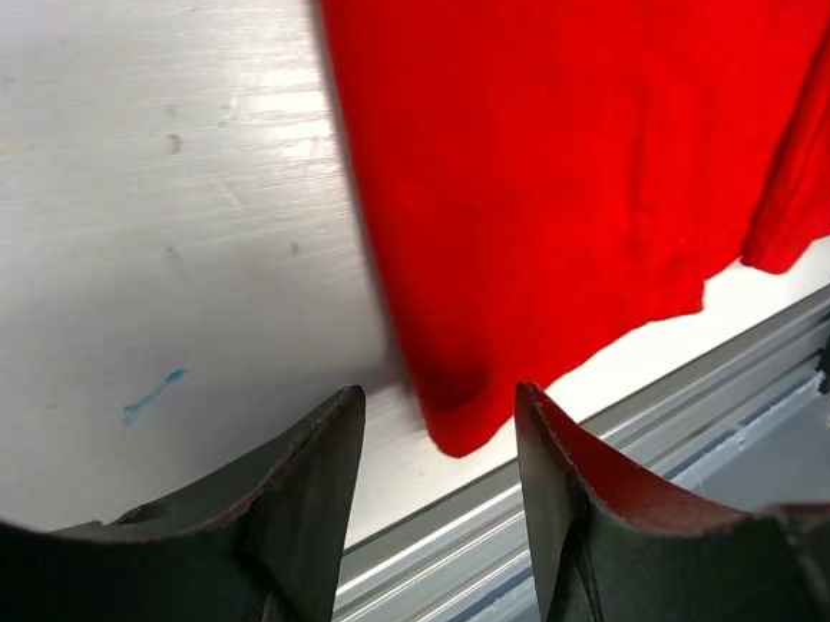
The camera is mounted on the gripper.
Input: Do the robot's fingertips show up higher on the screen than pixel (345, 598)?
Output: yes
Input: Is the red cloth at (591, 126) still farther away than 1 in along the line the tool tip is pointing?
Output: yes
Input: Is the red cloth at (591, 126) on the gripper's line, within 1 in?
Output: no
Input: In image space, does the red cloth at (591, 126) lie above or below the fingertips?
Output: above
